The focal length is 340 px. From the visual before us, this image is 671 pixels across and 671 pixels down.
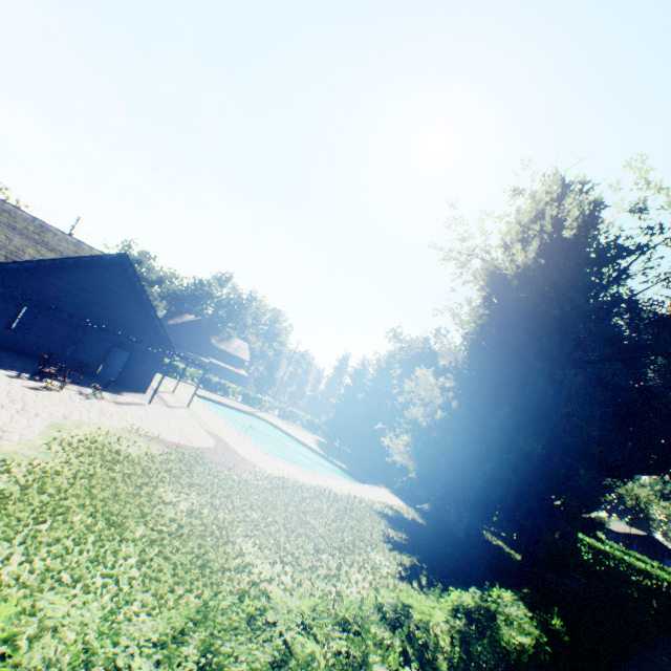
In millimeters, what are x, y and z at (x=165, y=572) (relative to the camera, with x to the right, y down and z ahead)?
(-3130, 4363, 6164)

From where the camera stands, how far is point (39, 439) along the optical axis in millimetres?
9422

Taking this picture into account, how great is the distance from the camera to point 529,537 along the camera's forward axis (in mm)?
16312

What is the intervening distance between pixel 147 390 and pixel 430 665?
75.9ft

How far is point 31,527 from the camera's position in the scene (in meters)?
5.85

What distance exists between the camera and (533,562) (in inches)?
627

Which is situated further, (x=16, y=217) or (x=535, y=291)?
(x=16, y=217)

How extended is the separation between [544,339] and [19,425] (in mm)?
23712

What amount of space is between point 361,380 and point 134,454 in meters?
34.2

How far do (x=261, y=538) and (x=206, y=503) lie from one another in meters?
1.98

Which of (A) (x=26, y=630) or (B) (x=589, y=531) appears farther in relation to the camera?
(B) (x=589, y=531)

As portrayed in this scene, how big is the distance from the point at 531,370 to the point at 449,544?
10172 millimetres

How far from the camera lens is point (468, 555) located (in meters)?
16.6

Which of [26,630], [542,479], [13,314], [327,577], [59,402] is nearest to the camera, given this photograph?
[26,630]

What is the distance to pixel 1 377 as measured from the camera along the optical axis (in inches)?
524

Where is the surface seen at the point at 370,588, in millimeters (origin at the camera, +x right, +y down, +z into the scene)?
(951, 6857, 9086)

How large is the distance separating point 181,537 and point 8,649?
150 inches

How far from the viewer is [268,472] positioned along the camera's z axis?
16.5 meters

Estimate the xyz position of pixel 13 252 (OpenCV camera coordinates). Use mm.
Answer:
(-18678, -4829, 19438)

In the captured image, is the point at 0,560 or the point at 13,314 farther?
the point at 13,314

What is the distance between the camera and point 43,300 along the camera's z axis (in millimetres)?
19203

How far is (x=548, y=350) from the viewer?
727 inches

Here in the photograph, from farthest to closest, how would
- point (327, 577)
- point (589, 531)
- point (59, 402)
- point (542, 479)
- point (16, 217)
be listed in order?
1. point (589, 531)
2. point (16, 217)
3. point (542, 479)
4. point (59, 402)
5. point (327, 577)
